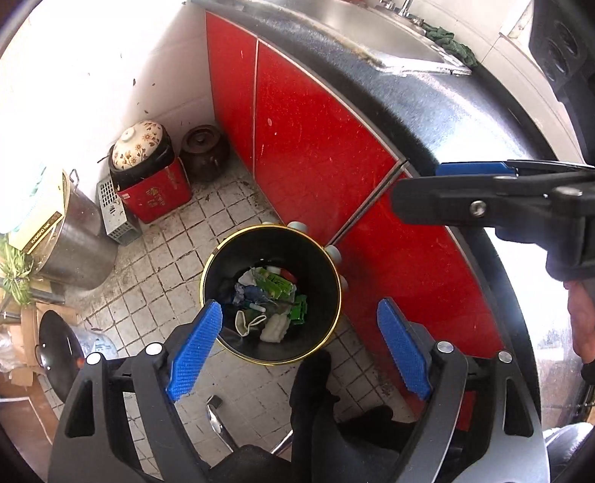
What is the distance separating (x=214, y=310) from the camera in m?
0.10

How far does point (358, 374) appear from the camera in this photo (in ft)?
2.62

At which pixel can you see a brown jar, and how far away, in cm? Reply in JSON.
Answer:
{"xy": [205, 153], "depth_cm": 80.1}

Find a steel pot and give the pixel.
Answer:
[76,244]

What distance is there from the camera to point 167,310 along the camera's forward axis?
2.560ft

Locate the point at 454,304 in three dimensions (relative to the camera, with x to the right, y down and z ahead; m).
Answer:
(0.233, 0.094, 0.281)

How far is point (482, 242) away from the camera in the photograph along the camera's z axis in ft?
0.56

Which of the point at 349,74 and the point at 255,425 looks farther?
the point at 255,425

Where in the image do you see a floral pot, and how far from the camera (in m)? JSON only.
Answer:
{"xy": [144, 175], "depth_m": 0.649}

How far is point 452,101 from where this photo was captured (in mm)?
237

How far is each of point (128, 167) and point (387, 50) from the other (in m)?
0.80

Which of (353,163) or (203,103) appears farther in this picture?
(203,103)

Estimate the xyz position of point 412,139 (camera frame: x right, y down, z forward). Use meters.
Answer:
(0.110, -0.098, 0.188)

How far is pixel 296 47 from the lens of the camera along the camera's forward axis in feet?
0.76

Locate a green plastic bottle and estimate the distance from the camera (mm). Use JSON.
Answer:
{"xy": [298, 308], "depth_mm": 549}

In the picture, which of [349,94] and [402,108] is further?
[349,94]

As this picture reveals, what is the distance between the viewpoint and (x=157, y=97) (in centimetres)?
63.7

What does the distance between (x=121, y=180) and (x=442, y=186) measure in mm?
892

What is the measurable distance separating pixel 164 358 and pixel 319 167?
428 mm

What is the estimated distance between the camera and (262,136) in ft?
1.93

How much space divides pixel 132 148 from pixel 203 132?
0.33 m
